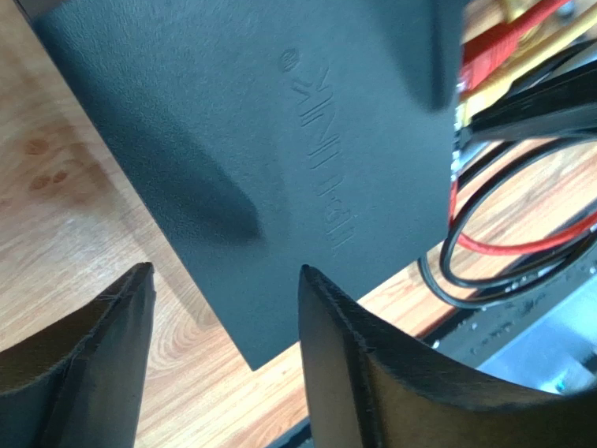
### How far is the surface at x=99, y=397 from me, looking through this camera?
8.4 cm

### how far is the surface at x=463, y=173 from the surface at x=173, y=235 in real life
16.2 cm

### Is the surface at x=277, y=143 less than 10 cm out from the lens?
nope

